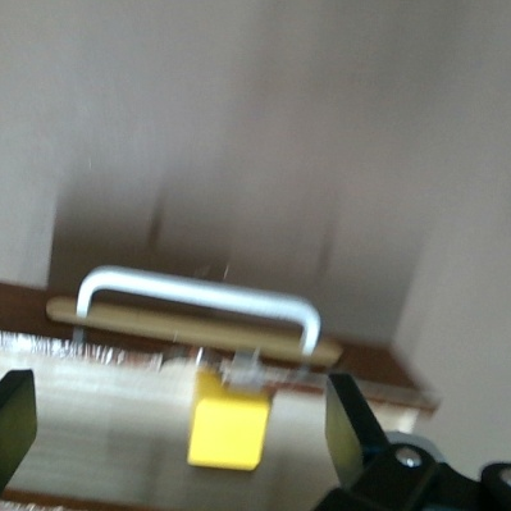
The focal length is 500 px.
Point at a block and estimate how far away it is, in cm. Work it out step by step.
Position in the image: (228, 432)
Edges: (190, 415), (267, 426)
Span in pixels = √((267 − 190)² + (426 − 415)²) = 78 px
Actual span ≈ 5.2 cm
Distance = focal length × actual span ÷ span in pixels = 500 × 5.2 ÷ 78 = 33.3 cm
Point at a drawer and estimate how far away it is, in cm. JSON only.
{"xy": [89, 410], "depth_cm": 38.1}
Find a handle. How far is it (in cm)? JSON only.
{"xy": [196, 297], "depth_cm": 32.4}
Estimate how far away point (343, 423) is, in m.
0.126
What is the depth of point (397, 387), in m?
0.307
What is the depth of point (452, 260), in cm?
49.7
